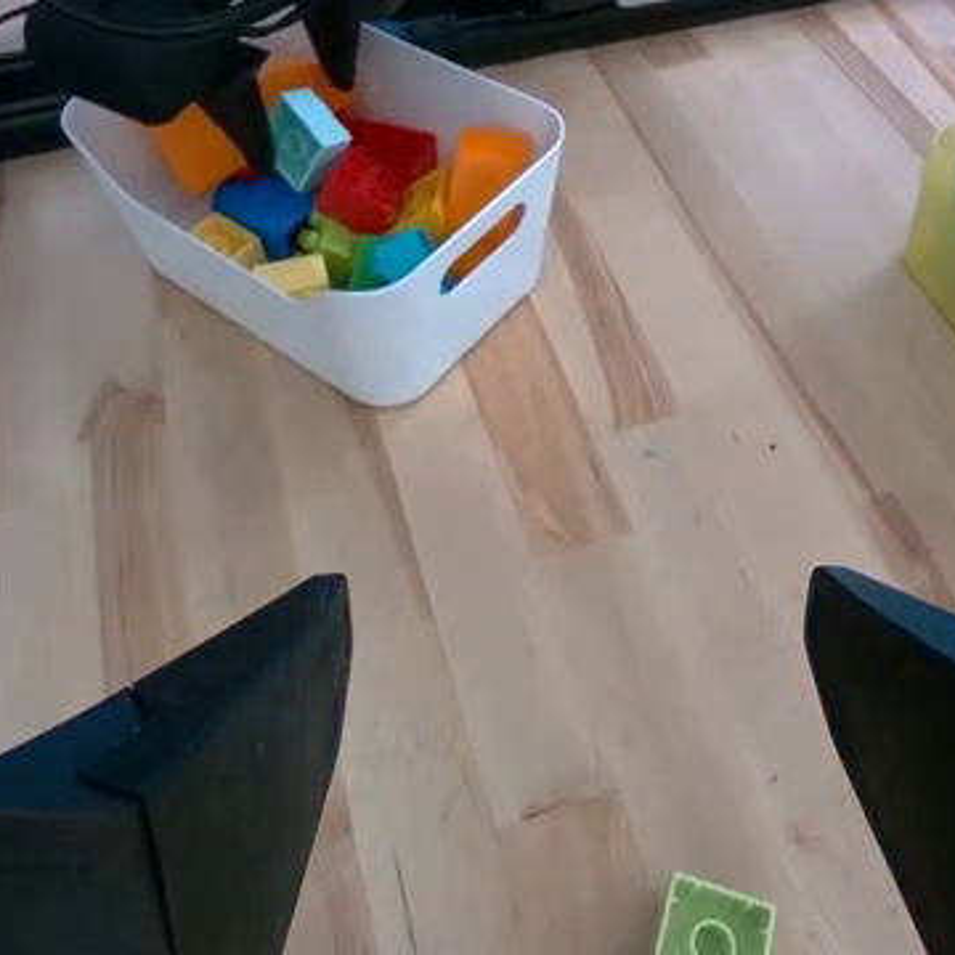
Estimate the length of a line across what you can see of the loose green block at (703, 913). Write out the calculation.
True size ≈ 3.4 cm
Endpoints: (661, 913), (775, 913)
Size in the image = 775 − 661 = 114 px
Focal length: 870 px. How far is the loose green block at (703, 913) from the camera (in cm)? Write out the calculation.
Distance from the camera = focal length × true size ÷ size in the image = 870 × 3.4 ÷ 114 = 25.9 cm
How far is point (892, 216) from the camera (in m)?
0.455
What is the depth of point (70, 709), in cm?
31.4
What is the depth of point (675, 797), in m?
0.296
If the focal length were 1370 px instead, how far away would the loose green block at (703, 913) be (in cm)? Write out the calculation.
Distance from the camera = focal length × true size ÷ size in the image = 1370 × 3.4 ÷ 114 = 40.9 cm
